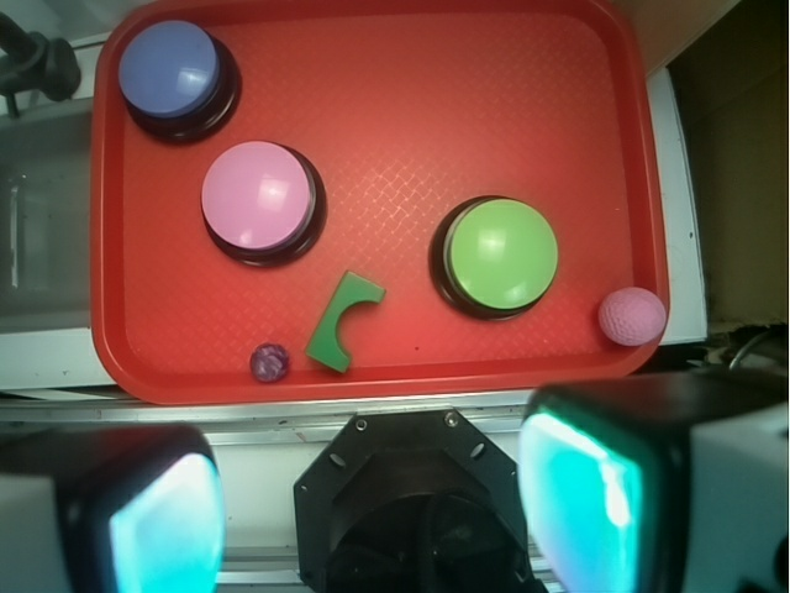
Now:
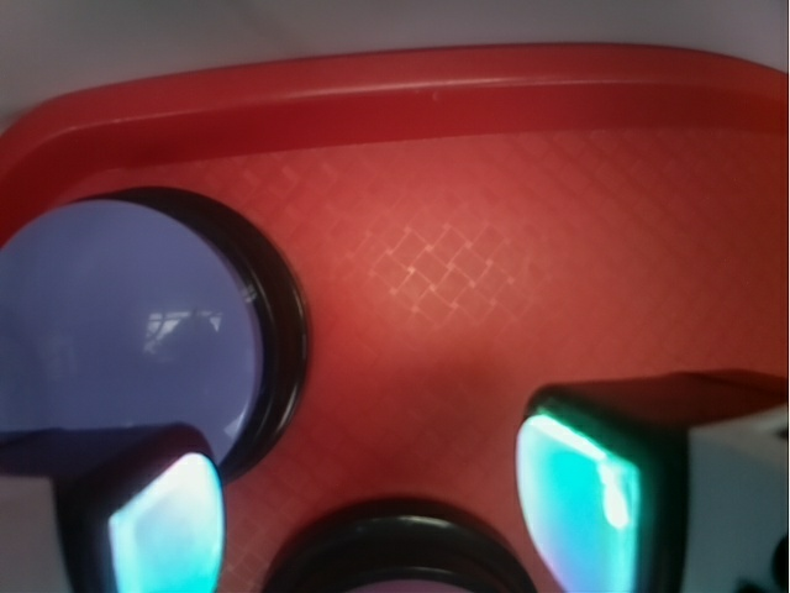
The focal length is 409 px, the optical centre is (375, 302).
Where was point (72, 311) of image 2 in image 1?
[161, 45]
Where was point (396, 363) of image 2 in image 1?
[277, 97]
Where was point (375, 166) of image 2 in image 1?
[276, 26]
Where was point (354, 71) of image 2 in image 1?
out of view
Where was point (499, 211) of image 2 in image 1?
[323, 43]
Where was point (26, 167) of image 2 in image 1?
[142, 20]
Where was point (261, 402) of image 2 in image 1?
[218, 78]
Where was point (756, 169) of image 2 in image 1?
[446, 30]
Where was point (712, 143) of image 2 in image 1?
[423, 20]
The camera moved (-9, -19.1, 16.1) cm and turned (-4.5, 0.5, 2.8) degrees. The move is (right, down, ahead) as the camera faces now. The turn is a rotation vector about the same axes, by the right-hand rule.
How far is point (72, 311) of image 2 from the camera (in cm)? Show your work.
Match in image 1: (161, 45)
Lens distortion: too large to triangulate
Estimated depth ≈ 8.7 cm
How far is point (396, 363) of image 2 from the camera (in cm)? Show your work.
Match in image 1: (277, 97)
Lens distortion: small
Without the rotation = (277, 97) rotated by (4.5, -0.5, -2.8) degrees = (258, 60)
Disparity in y = 60 - 363 = -303 px
Pixels from centre = 60 - 302 = -242 px
Depth = (focal length * move down - pixels from centre * move ahead) / disparity = (409 * (-19.1) - (-242) * 16.1) / (-303) = (-7811.9 - (-3896.2)) / (-303) = -3915.7 / (-303) = 12.9 cm
